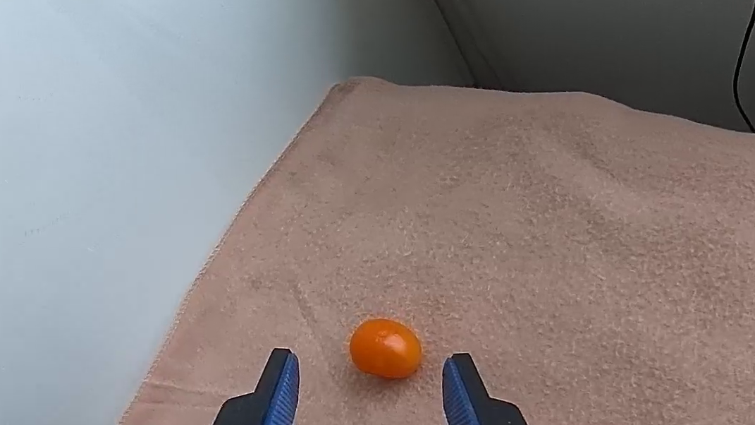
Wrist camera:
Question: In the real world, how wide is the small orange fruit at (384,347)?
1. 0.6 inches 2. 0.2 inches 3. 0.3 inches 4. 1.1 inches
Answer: 4

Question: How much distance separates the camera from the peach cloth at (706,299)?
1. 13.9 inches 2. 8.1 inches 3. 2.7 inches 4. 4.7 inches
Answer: 4

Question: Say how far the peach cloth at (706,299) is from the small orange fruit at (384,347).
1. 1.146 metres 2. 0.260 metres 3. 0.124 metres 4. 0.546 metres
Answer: 3

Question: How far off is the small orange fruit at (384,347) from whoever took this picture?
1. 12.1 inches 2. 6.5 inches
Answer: 2

